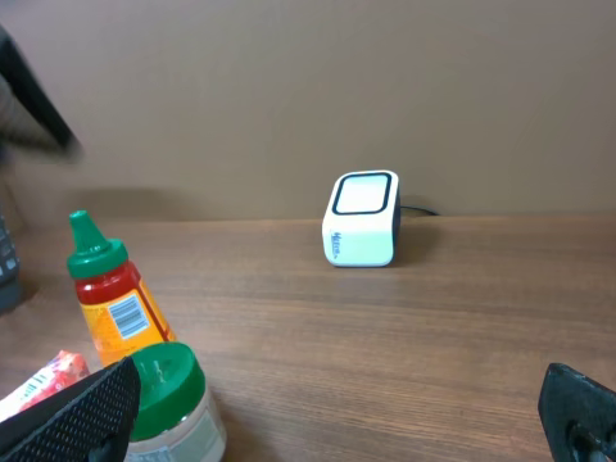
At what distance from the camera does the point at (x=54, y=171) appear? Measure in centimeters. 89.3 centimeters
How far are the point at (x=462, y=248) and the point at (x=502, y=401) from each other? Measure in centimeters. 24.5 centimeters
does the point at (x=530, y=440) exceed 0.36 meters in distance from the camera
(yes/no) no
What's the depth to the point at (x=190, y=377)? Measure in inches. 10.7 inches
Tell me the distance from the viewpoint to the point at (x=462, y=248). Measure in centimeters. 51.4 centimeters
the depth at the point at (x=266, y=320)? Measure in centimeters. 46.0 centimeters
